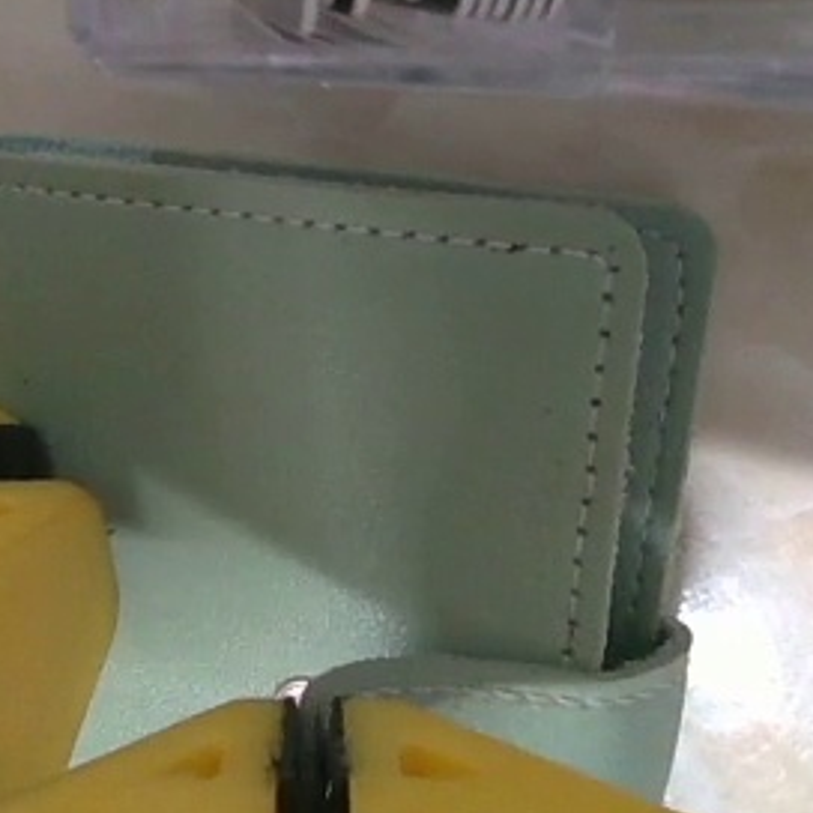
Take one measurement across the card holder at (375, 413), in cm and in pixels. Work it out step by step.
Physical size ≈ 6.2 cm
Edges: (53, 446), (679, 489)
Size in the image = √((679 - 53)² + (489 - 446)²) = 627 px
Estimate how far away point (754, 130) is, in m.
0.109
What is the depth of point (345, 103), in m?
0.119
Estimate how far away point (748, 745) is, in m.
0.126
